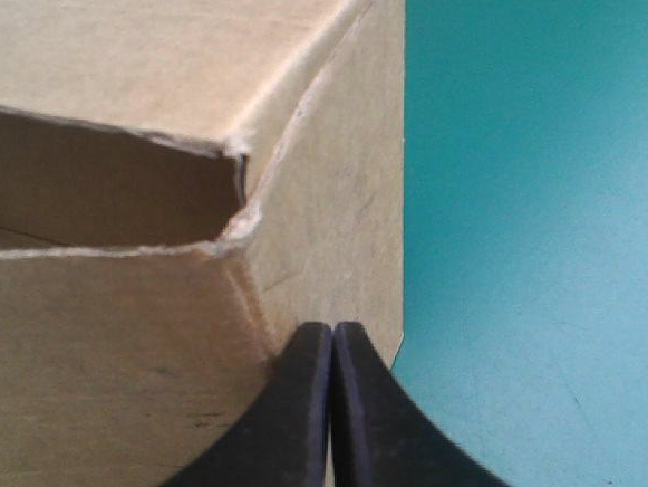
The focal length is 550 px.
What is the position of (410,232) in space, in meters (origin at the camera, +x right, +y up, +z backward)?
(0.047, 0.006, -0.297)

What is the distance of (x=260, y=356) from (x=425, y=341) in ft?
0.585

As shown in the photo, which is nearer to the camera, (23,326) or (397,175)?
(23,326)

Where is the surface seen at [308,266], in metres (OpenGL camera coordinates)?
(-0.003, -0.005, -0.119)

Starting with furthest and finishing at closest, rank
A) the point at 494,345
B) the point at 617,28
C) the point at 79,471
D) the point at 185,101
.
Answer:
the point at 617,28
the point at 494,345
the point at 79,471
the point at 185,101

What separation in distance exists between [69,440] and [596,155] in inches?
11.23

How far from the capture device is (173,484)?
0.065 meters

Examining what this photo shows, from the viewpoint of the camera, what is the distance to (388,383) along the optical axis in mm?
93

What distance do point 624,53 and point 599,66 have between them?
0.060 ft

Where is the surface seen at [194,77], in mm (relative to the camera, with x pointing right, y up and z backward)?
(-25, 32, -104)

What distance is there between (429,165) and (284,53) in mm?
223

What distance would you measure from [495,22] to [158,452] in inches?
13.35

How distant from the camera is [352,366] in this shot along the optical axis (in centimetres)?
9.8

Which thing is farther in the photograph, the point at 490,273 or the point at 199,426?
the point at 490,273

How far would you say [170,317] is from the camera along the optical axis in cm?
9.7

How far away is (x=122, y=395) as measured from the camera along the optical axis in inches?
4.51

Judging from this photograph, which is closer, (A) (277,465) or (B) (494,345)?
(A) (277,465)

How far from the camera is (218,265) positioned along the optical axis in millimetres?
87

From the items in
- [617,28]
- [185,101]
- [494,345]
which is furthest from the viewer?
[617,28]

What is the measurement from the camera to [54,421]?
4.92 inches

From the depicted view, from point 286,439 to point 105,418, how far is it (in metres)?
0.063

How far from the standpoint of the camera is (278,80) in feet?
0.328

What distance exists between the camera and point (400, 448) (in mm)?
75
